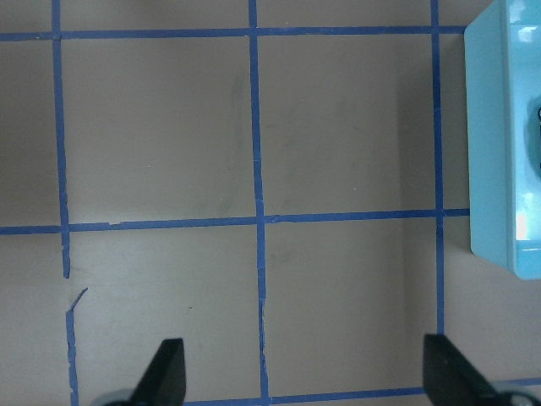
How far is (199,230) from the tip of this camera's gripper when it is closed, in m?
0.363

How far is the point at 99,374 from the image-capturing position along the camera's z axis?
0.506 m

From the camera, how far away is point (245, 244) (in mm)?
510

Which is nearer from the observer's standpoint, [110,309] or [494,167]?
[494,167]

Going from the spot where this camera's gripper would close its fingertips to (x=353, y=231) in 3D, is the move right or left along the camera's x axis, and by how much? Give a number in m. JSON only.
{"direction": "right", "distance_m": 0.093}

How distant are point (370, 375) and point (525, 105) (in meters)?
0.419

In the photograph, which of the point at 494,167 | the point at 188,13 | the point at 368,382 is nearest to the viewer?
the point at 494,167

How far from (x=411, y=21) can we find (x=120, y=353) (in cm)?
57.4

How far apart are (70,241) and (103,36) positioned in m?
0.261

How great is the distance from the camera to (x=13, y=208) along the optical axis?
0.490 meters

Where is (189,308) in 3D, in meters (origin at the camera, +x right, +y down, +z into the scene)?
(-0.112, 0.141, 0.509)

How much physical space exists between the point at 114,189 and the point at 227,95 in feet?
0.616

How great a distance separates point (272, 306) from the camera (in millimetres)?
515

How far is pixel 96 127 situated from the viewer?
0.491 meters

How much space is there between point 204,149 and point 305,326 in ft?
0.878

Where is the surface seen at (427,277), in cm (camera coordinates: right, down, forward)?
(20.4, 10.3, 52.6)

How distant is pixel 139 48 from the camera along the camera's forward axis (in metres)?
0.490

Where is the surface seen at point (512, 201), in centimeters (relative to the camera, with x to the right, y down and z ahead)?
(25.8, 0.2, 42.3)

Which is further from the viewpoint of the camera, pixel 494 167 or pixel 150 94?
pixel 150 94

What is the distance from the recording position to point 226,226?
1.663 ft

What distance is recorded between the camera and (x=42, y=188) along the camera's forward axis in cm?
49.1

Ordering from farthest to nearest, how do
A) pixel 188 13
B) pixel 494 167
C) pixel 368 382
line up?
pixel 368 382, pixel 188 13, pixel 494 167

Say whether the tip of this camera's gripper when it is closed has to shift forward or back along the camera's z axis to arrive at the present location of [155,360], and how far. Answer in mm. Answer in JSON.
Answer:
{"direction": "back", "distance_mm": 33}

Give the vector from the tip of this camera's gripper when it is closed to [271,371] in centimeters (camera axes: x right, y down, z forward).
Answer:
(-1.6, 16.8, 36.0)

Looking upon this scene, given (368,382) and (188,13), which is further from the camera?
(368,382)

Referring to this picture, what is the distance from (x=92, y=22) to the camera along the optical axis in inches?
19.10

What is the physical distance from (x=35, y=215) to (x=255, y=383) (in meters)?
0.357
